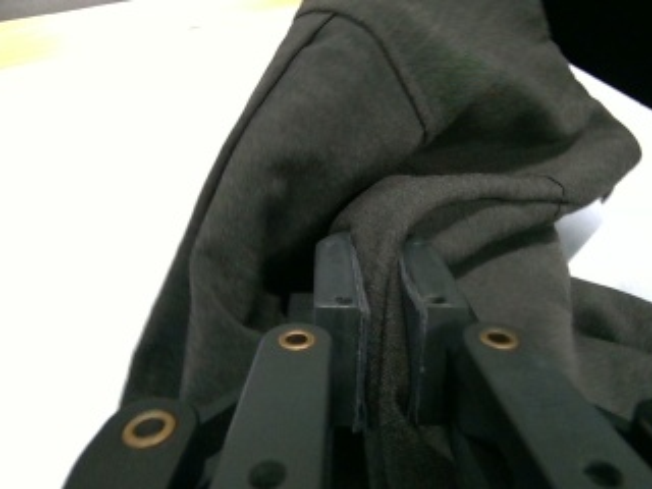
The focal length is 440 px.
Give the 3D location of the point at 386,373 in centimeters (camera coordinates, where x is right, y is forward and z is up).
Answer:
(1.2, 8.9, -2.6)

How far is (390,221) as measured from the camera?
0.11 meters

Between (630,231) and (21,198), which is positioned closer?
(21,198)

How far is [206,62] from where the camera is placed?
300 millimetres

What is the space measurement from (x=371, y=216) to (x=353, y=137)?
0.02m

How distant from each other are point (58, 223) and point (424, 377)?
0.620ft

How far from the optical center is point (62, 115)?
245 millimetres

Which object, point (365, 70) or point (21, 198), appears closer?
point (365, 70)

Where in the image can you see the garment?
[463,174]

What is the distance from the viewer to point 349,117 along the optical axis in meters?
0.11

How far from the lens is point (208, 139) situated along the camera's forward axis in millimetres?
252

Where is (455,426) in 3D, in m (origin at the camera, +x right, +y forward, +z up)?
(0.023, 0.077, -0.032)

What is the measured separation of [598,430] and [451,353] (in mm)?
27

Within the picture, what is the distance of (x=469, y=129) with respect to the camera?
0.441 ft

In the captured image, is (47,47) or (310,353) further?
(47,47)

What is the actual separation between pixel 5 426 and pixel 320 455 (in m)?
0.15

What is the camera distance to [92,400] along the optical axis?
0.16 m

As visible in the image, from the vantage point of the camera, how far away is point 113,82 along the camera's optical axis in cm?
27.0
